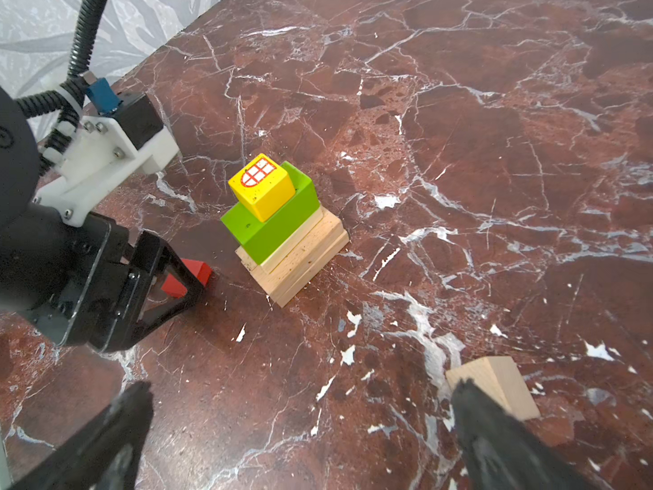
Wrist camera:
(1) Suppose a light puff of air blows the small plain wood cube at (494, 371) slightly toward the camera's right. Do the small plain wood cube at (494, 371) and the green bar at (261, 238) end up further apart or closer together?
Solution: further apart
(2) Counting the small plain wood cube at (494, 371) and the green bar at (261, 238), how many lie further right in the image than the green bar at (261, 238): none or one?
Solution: one
